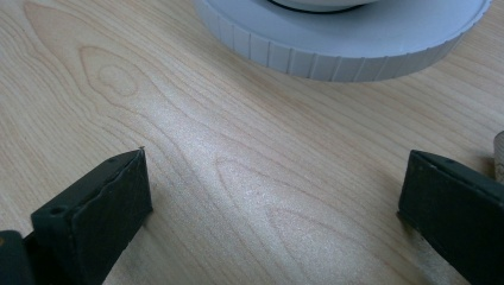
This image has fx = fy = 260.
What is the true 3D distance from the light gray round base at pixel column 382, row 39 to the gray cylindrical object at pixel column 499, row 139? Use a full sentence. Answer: The light gray round base at pixel column 382, row 39 and the gray cylindrical object at pixel column 499, row 139 are 6.0 cm apart.
